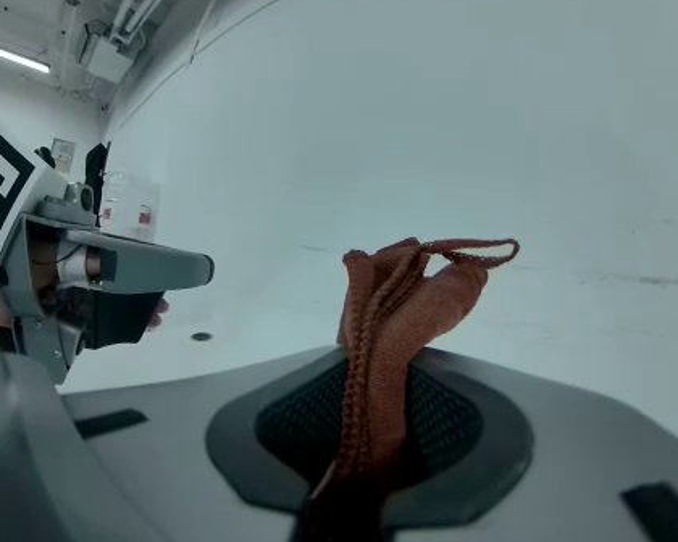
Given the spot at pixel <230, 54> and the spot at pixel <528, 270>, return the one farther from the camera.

spot at pixel <230, 54>

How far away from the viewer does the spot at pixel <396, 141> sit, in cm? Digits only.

48.8

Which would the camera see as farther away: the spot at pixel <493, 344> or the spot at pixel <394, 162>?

spot at pixel <394, 162>

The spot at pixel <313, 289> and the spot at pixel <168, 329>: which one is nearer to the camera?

spot at pixel <313, 289>

